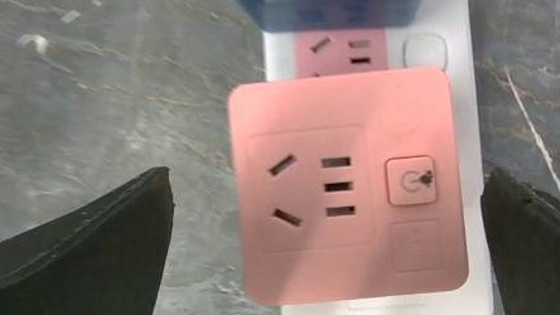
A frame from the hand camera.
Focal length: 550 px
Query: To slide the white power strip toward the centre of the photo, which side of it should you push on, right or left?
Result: right
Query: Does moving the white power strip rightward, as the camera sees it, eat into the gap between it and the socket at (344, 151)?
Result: no
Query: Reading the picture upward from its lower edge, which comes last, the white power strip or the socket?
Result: the white power strip
